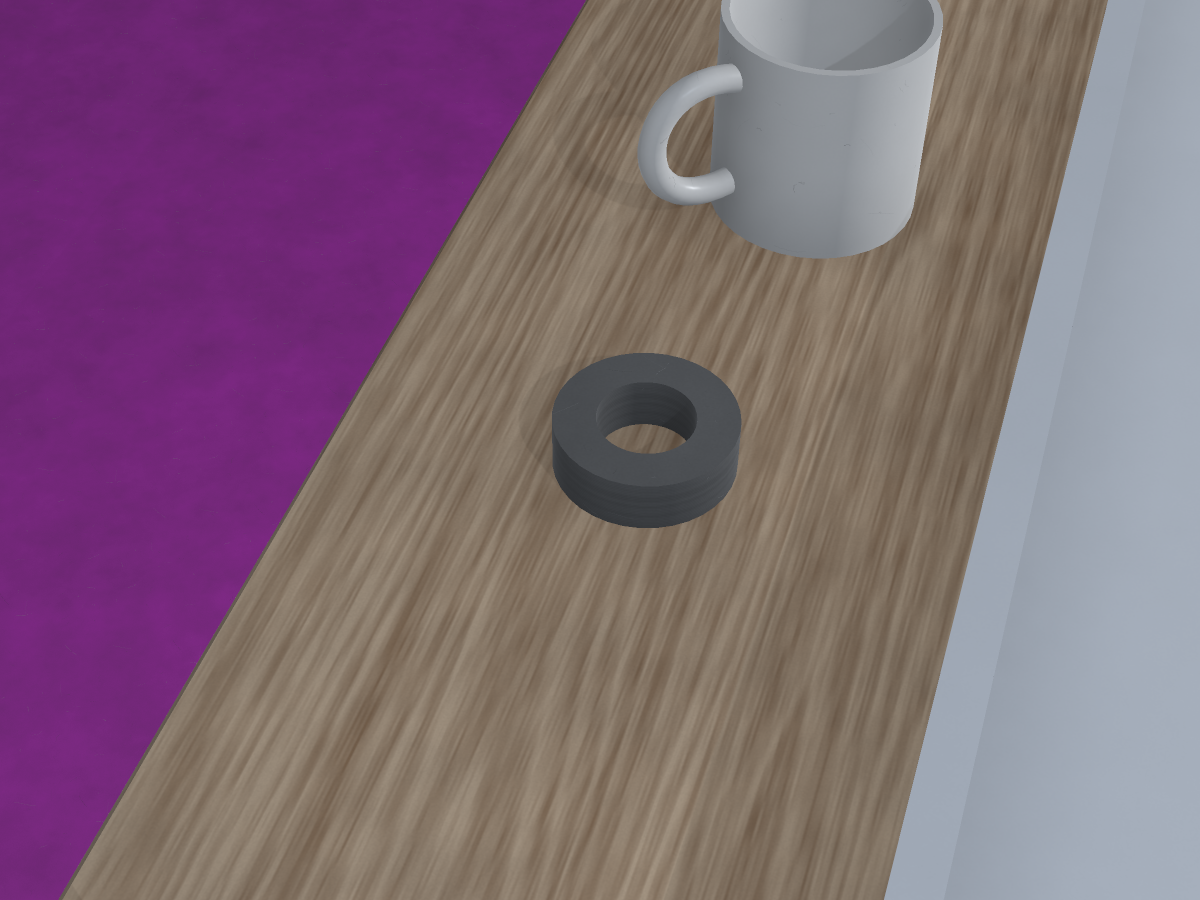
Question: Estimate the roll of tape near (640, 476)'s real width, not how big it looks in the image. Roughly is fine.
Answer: Probably around 2 in.

